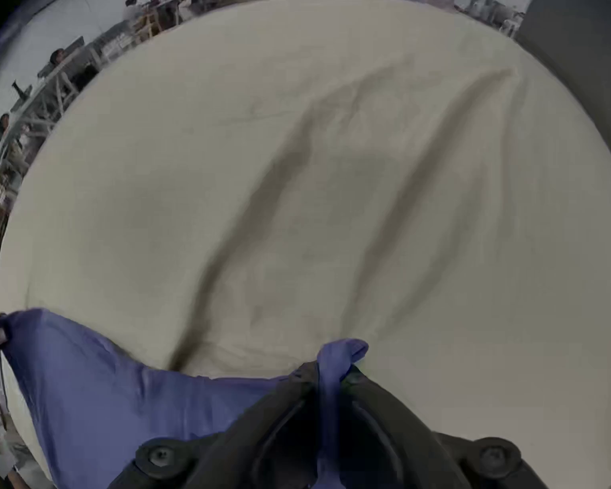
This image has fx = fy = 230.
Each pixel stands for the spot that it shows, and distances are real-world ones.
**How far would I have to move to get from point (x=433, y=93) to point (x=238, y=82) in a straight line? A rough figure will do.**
Approx. 203 millimeters.

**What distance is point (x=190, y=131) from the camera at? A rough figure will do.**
Approx. 199 millimeters.

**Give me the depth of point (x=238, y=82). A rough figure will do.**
Approx. 207 millimeters.

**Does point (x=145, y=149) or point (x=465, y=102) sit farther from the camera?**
Point (x=145, y=149).

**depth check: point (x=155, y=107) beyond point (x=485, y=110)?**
Yes.

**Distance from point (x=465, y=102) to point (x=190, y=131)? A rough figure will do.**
Approx. 281 millimeters.

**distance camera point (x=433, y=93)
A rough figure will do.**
Approx. 169 millimeters.

